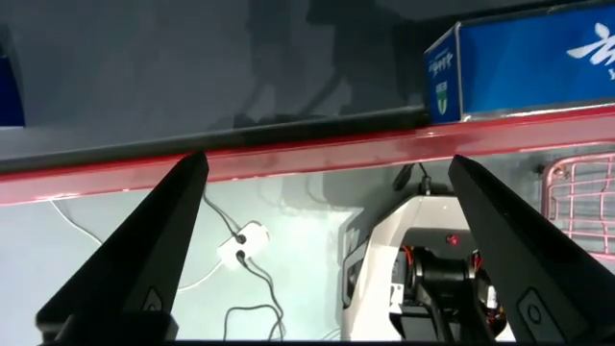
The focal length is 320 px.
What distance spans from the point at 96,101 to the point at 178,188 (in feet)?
0.357

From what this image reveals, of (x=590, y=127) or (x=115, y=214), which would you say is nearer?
(x=590, y=127)

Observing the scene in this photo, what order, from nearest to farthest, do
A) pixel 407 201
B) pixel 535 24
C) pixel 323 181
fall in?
pixel 535 24 < pixel 407 201 < pixel 323 181

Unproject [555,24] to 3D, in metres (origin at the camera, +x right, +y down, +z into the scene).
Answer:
(0.082, -0.051, 0.103)

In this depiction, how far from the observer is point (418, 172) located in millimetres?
1053

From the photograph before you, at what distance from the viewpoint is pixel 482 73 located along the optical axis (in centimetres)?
10.7

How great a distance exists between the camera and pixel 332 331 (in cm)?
129.2

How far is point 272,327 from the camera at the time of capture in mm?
1288

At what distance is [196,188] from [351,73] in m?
0.091

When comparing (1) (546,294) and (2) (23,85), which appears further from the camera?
(2) (23,85)

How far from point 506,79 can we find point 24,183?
258mm

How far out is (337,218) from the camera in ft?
3.762

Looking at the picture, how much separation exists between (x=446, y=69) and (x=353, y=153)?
0.065 m

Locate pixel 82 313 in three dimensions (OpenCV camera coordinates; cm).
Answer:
(-4.6, 2.8, 6.3)

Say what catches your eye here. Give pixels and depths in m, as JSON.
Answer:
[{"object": "small white power adapter", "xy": [242, 242], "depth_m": 1.192}, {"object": "pale floor", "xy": [299, 204], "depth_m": 1.138}]

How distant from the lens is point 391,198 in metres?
1.111

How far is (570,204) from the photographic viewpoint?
1.019 meters

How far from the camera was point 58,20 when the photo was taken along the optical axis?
168mm
